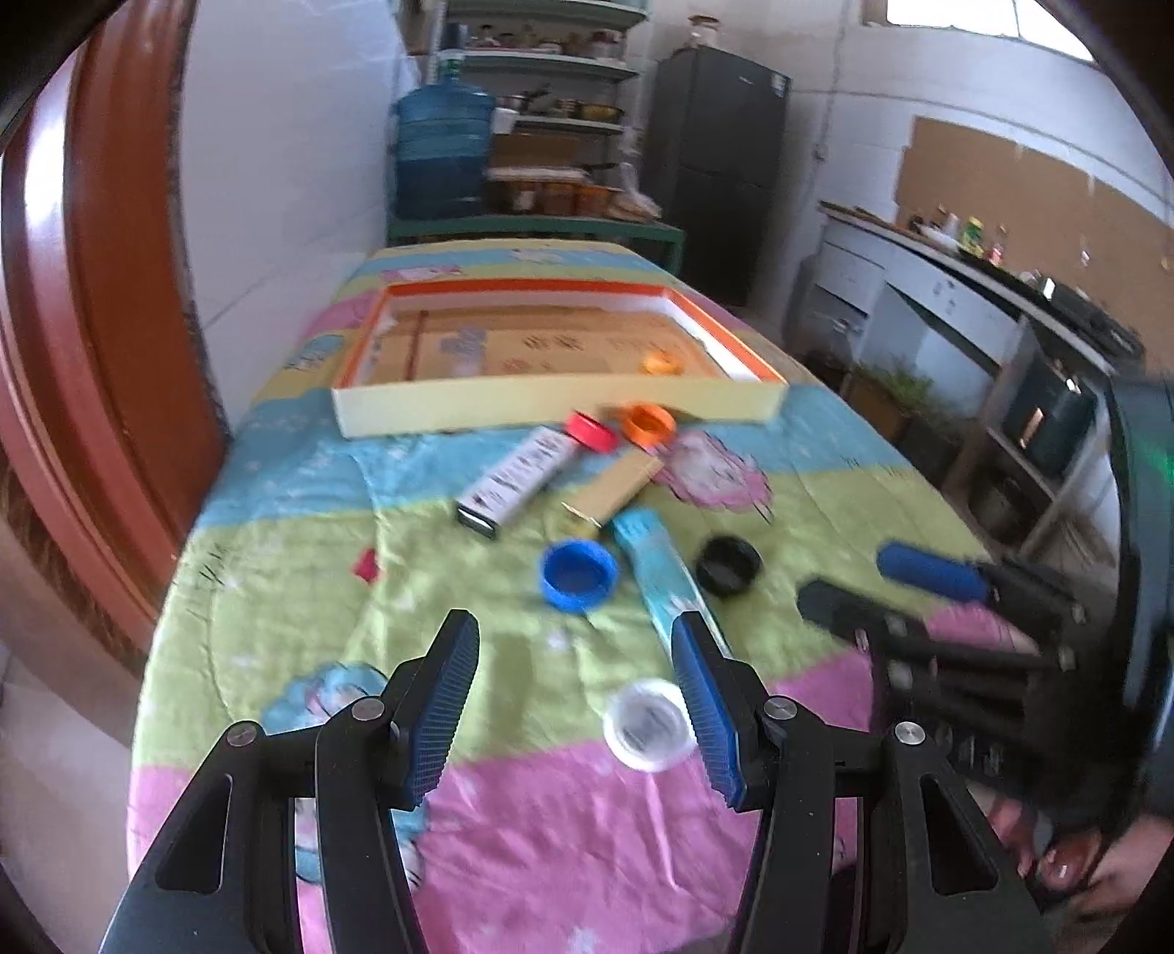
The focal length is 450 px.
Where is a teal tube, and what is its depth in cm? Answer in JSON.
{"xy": [654, 566], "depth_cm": 18.8}
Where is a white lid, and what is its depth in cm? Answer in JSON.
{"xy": [650, 725], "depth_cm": 14.5}
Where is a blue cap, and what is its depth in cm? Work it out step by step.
Position in the image: (578, 574)
Opposite edges: (539, 577), (618, 577)
Size in the image = 618 − 539 = 79 px
Real size ≈ 3.2 cm
Distance from the camera = focal length × real size / size in the image = 450 × 3.2 / 79 = 18.2 cm
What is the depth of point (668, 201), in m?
1.81
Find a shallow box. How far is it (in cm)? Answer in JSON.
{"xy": [558, 408], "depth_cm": 26.8}
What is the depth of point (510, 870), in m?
0.10
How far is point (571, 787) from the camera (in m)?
0.13
